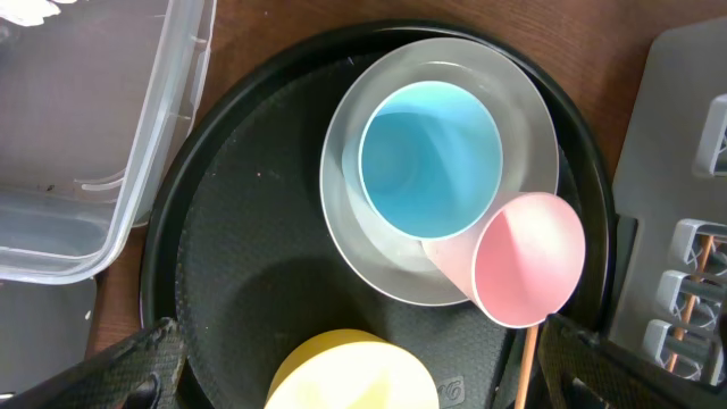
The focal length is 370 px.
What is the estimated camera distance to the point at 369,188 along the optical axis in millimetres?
261

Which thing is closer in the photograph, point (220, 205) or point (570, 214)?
point (570, 214)

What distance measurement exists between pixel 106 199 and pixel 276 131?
0.11 m

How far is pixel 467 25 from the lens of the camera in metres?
0.28

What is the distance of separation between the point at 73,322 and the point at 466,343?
0.903 feet

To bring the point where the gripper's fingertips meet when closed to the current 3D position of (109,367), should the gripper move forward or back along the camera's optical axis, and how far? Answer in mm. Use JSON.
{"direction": "back", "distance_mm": 27}

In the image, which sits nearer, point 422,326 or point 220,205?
point 220,205

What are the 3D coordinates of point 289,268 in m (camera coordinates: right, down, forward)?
(-0.052, 0.043, 0.253)

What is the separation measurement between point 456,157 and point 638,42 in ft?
0.78

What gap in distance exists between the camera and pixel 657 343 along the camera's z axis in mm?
281

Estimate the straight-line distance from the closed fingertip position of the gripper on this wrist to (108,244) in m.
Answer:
0.10

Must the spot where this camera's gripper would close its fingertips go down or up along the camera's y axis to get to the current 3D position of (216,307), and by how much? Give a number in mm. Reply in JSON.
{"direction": "down", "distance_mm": 33}

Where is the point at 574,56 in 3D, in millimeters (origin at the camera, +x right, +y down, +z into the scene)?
(177, -126, 309)

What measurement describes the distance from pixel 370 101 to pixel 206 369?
209mm

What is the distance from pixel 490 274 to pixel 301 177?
0.13 m

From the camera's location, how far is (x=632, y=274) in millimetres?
303

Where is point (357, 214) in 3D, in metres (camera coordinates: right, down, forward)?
(-0.005, 0.006, 0.258)

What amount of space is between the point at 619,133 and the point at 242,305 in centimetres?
35.0

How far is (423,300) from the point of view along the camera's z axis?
0.27 meters

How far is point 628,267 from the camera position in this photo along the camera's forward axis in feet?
1.01

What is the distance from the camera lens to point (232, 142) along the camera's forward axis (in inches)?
9.15

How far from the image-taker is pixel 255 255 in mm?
245

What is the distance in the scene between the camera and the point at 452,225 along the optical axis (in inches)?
8.47

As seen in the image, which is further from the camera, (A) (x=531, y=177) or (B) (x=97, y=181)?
(A) (x=531, y=177)

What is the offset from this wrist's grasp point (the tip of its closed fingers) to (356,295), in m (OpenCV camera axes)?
(-0.005, 0.032, 0.175)
